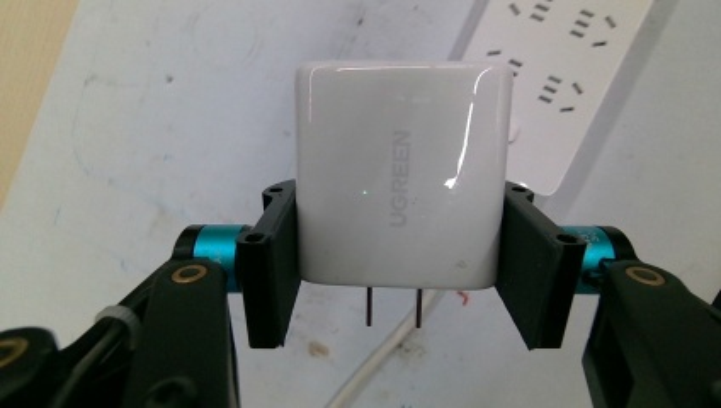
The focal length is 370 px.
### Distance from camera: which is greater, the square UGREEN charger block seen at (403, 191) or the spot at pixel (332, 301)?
I'd go with the spot at pixel (332, 301).

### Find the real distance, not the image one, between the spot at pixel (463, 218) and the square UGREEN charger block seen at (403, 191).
Approximately 0.7 inches.

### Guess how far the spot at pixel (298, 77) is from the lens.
About 3.6 inches from the camera.

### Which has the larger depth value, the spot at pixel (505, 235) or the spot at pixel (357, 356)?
The spot at pixel (357, 356) sits farther back.

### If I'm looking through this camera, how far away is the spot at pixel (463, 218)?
That's 3.7 inches.

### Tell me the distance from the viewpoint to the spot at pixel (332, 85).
Around 3.6 inches.

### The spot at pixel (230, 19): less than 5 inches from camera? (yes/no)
no

